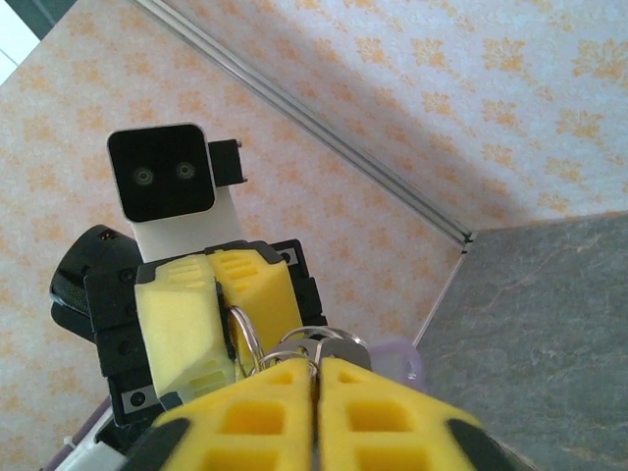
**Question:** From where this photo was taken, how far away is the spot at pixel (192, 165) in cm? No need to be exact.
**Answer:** 18

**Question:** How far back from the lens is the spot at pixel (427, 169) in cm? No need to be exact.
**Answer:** 75

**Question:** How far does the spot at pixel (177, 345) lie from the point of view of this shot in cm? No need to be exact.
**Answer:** 11

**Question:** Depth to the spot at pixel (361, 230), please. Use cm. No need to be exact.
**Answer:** 85

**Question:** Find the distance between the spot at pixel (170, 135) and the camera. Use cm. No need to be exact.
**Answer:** 18

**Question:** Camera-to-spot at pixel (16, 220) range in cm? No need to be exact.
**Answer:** 69

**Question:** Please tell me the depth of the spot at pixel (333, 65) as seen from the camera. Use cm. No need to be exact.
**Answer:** 63

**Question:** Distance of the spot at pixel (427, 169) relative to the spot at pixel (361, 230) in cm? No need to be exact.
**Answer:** 19

